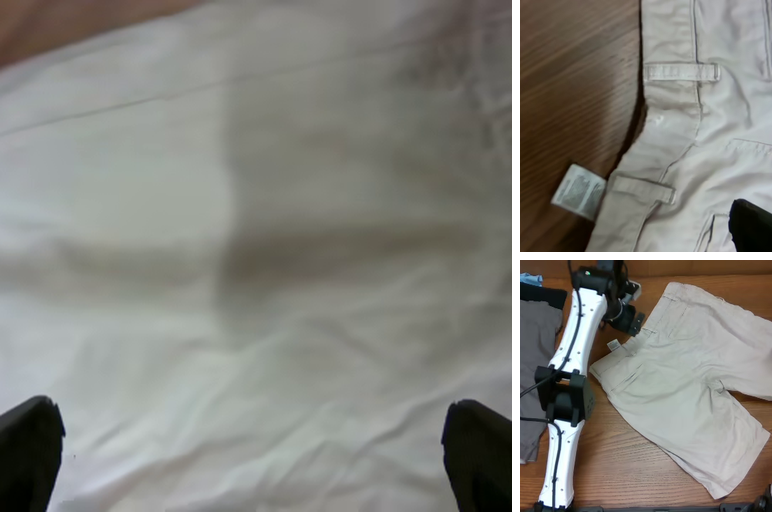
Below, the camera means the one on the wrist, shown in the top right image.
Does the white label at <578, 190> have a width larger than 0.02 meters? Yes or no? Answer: Yes
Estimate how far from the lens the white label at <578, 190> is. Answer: Maybe 192 millimeters.
